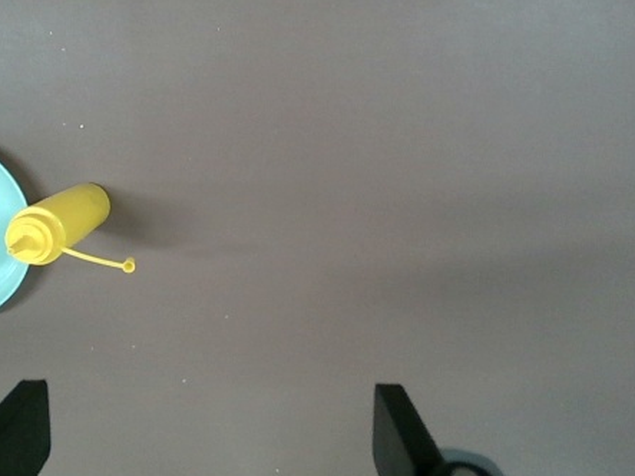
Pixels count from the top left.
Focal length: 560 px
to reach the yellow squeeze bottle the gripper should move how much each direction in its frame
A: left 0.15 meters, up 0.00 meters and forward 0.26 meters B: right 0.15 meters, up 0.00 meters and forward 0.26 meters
A
